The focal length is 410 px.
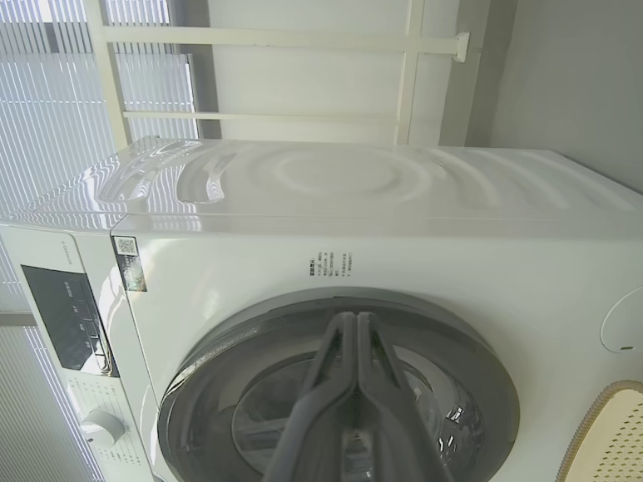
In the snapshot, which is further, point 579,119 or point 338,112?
point 338,112

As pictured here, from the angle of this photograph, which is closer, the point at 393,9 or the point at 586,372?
the point at 586,372

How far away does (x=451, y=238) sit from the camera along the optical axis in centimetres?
42.1

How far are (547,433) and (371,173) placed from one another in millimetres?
464

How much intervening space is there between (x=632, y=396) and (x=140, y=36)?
1262 mm

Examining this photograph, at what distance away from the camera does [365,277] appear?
1.450 feet

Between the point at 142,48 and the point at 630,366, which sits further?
the point at 142,48

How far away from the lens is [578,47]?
2.353ft

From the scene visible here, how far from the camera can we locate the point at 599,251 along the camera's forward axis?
0.427 metres

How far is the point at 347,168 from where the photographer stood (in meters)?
0.624

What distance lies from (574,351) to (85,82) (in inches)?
53.87

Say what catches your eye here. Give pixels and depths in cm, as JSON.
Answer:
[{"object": "door", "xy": [479, 375], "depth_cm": 45.0}]

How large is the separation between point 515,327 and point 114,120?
1161 millimetres

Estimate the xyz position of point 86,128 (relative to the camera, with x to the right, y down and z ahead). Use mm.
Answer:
(-707, -339, 1261)

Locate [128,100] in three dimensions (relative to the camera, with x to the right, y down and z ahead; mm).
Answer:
(-550, -401, 1192)

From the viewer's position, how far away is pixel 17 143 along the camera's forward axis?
1.282 metres

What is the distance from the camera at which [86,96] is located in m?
1.221

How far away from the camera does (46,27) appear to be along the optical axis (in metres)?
1.143
